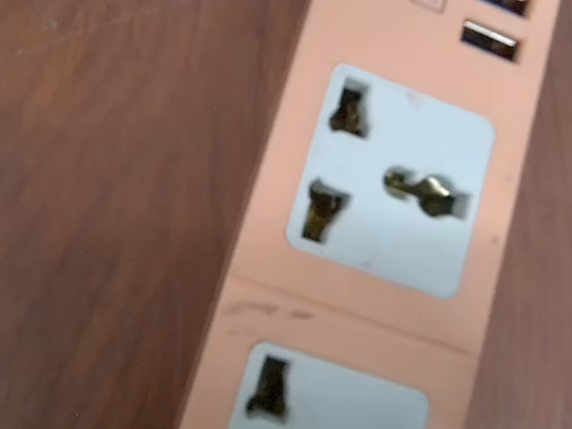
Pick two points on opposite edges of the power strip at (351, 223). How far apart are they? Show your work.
Actual size: about 4.9 cm
Opposite edges: (249, 197), (501, 261)
Apparent size = sqrt((501 - 249)^2 + (261 - 197)^2) = 260 px
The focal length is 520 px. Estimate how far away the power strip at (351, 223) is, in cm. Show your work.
Distance = focal length * actual size / apparent size = 520 * 4.9 / 260 = 9.8 cm
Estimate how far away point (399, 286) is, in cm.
9.5
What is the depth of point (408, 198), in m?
0.098
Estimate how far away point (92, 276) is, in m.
0.113
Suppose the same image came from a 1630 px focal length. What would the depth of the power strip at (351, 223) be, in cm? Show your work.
Distance = focal length * actual size / apparent size = 1630 * 4.9 / 260 = 30.7 cm
